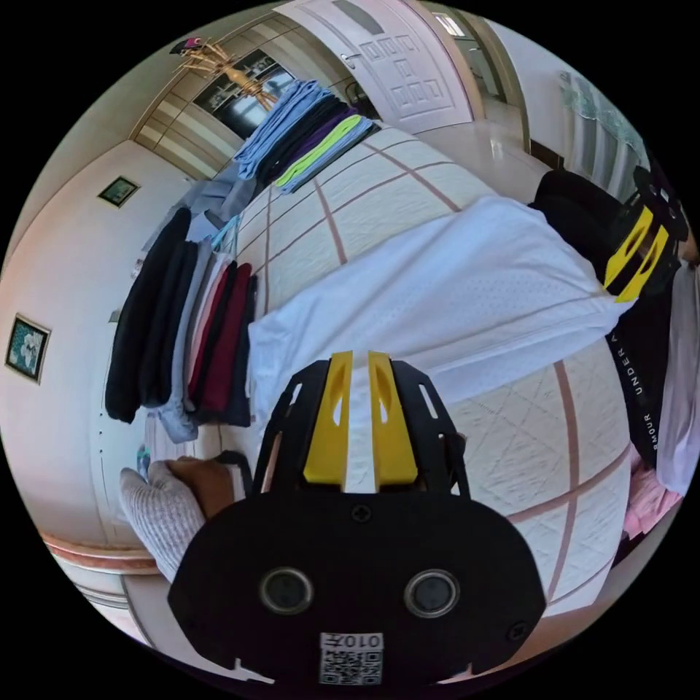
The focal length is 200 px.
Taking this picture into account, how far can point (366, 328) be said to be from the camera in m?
0.322

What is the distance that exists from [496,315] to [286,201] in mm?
830

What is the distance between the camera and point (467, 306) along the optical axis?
0.246 m

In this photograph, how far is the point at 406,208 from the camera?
343 mm

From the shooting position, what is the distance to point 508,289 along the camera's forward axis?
8.64 inches

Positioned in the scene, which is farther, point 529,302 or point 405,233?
point 405,233

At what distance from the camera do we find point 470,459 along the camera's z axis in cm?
20.3

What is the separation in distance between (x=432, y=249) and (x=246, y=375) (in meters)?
0.475

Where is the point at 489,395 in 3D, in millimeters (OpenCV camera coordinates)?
(165, 45, 209)

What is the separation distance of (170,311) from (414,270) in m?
0.446

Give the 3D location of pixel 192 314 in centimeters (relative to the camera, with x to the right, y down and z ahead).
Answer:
(-32.1, -8.7, 33.3)

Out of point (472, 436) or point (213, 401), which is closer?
point (472, 436)

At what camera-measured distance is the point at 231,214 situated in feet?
5.912

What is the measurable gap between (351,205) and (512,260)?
0.394m

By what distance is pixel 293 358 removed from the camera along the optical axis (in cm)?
39.2

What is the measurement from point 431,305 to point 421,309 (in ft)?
0.048

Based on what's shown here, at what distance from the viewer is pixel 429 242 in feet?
0.969

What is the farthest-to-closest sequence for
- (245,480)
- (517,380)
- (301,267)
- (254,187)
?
1. (254,187)
2. (301,267)
3. (245,480)
4. (517,380)

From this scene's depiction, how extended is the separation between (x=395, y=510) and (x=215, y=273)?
53.5 centimetres

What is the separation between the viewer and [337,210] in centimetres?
45.5

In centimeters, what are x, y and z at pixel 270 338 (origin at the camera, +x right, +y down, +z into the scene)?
(-18.0, -4.2, 43.2)

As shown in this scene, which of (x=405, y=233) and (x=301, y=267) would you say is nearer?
(x=405, y=233)

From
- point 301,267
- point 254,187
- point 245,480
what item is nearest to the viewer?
point 245,480
